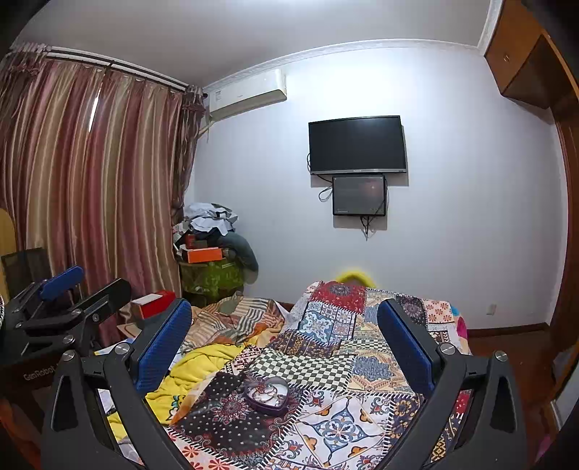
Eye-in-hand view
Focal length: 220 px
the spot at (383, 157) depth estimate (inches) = 55
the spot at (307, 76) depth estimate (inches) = 63
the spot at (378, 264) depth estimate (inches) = 62
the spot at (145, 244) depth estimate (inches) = 66
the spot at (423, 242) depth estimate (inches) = 55
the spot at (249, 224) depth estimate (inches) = 80
